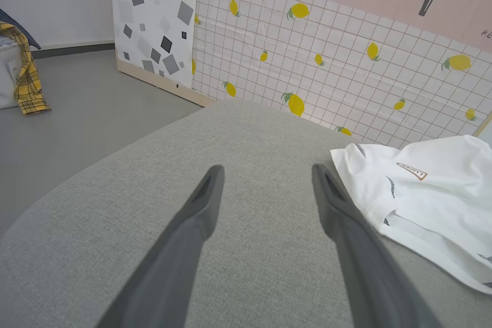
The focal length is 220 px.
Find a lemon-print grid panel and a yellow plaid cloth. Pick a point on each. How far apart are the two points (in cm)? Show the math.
Lemon-print grid panel: at (356, 69), depth ~ 85.6 cm
Yellow plaid cloth: at (23, 69), depth ~ 83.5 cm
Difference across the image ~ 132.0 cm
Depth difference = 85.6 - 83.5 = 2.1 cm
Total distance = sqrt(difference across the image**2 + depth difference**2) = sqrt(132.0**2 + 2.1**2) = 132.0 cm
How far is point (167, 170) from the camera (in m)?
0.29
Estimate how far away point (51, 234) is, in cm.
20.6
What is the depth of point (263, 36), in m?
0.93
